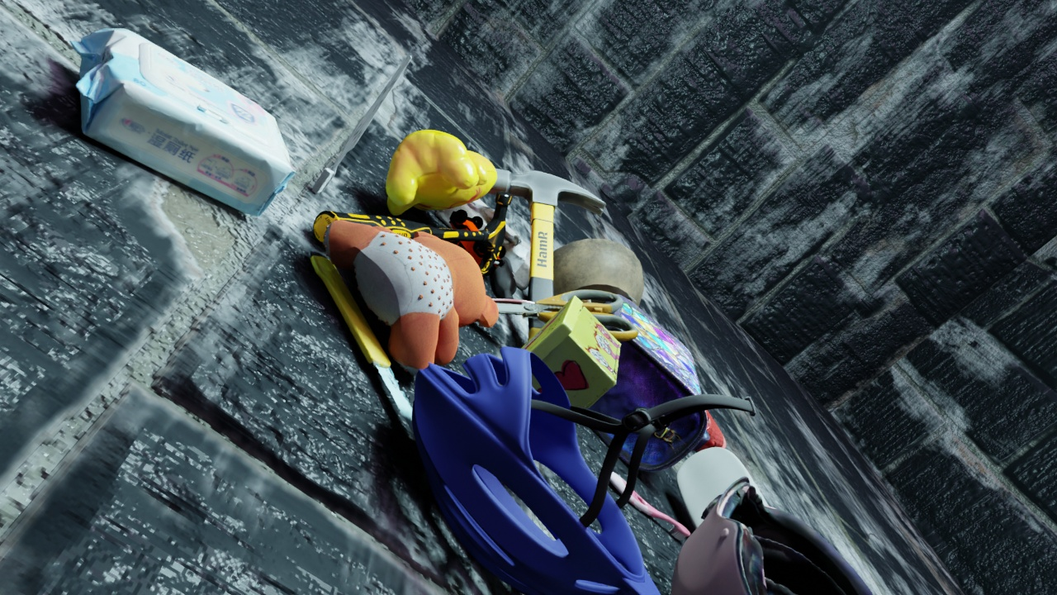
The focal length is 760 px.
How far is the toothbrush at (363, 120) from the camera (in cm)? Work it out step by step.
Edge pixels: (410, 57), (313, 193)
True size across the view ≈ 17.6 cm
Size in the image = √((410 − 313)² + (193 − 57)²) = 167 px
Distance from the camera = focal length × true size / size in the image = 760 × 17.6 / 167 = 80.1 cm
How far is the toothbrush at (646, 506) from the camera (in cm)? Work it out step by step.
Edge pixels: (610, 477), (687, 537)
True size across the view ≈ 11.2 cm
Size in the image = √((687 − 610)² + (537 − 477)²) = 98 px
Distance from the camera = focal length × true size / size in the image = 760 × 11.2 / 98 = 86.9 cm
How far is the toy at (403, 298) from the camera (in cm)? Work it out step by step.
Edge pixels: (347, 220), (441, 365)
True size across the view ≈ 16.7 cm
Size in the image = √((441 − 347)² + (365 − 220)²) = 173 px
Distance from the camera = focal length × true size / size in the image = 760 × 16.7 / 173 = 73.4 cm
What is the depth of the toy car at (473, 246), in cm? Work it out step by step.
Edge pixels: (452, 212), (499, 264)
True size across the view ≈ 9.7 cm
Size in the image = √((499 − 452)² + (264 − 212)²) = 70 px
Distance from the camera = focal length × true size / size in the image = 760 × 9.7 / 70 = 105.3 cm
